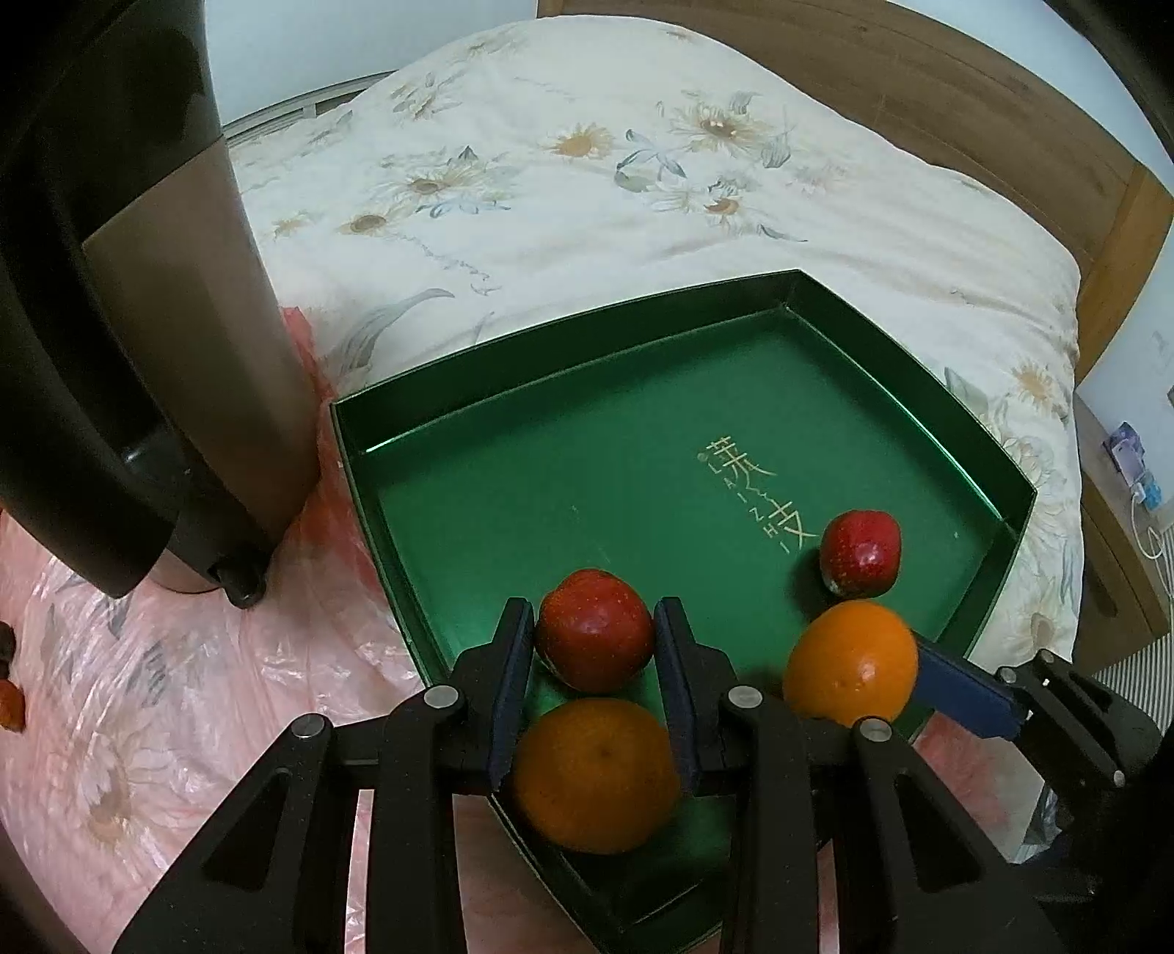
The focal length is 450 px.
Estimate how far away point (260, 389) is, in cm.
14.0
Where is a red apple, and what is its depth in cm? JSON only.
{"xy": [595, 632], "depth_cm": 10.8}
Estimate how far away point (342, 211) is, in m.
0.32
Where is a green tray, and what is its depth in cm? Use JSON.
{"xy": [734, 323], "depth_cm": 25.8}
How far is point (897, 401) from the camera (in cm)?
23.4
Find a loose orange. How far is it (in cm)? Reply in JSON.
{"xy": [595, 775], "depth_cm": 8.9}
